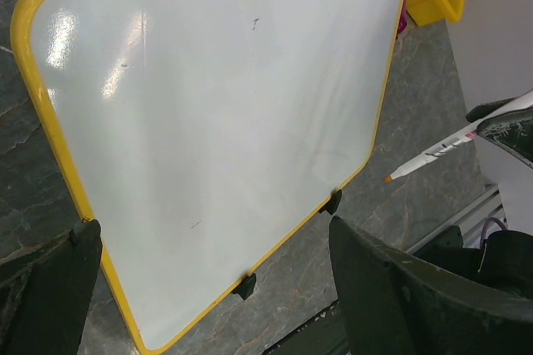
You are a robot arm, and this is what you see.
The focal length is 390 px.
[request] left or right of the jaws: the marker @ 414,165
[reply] Right
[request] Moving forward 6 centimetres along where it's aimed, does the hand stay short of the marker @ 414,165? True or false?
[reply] True
